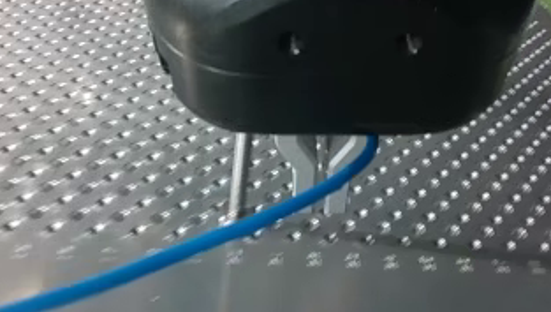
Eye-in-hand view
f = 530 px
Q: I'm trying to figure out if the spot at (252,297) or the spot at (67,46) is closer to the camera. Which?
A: The spot at (252,297).
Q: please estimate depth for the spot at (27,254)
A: Around 9.8 in.
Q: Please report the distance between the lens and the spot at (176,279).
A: Around 9.8 in.
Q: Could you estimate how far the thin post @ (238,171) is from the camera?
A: Around 10.2 in.
